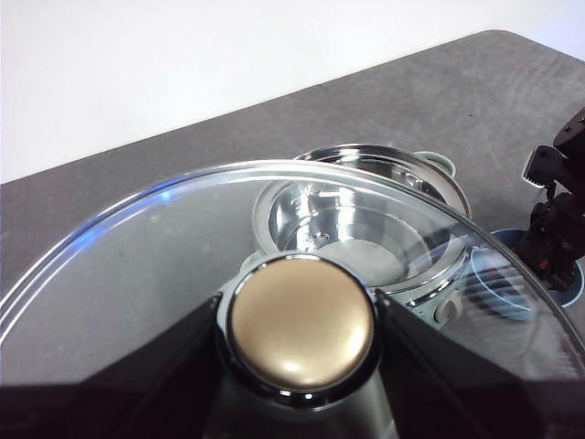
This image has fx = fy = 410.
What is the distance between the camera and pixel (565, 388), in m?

Roughly 0.06 m.

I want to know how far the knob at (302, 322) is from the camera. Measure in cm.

Close to 9 cm.

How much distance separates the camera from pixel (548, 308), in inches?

6 in or so.

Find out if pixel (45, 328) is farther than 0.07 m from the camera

Yes.

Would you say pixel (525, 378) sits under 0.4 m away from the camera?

Yes.

